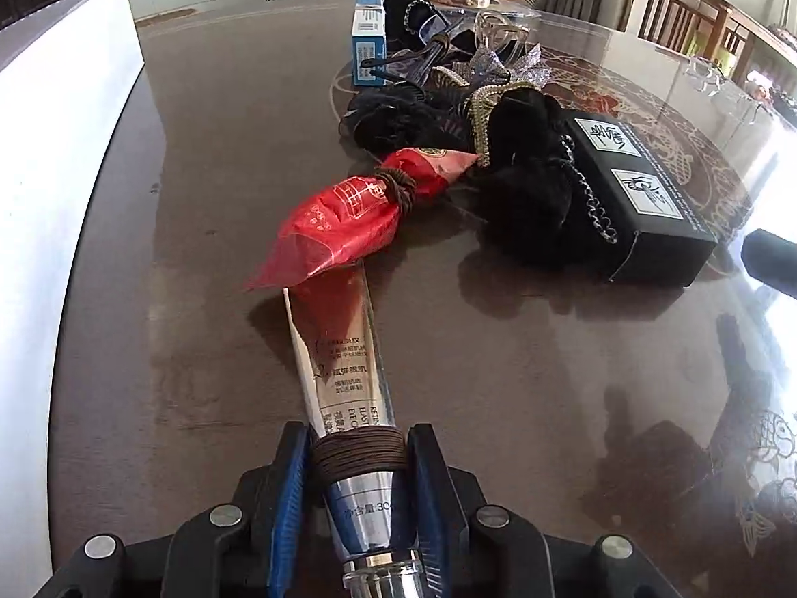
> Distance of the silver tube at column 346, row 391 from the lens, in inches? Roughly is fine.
5 inches
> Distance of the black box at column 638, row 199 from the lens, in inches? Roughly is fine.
6 inches
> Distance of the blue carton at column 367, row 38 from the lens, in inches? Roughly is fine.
9 inches
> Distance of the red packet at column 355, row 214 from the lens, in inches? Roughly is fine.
6 inches
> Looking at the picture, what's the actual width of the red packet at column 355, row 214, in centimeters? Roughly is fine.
3 centimeters
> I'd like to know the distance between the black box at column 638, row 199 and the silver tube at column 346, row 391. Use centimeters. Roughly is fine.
16 centimeters
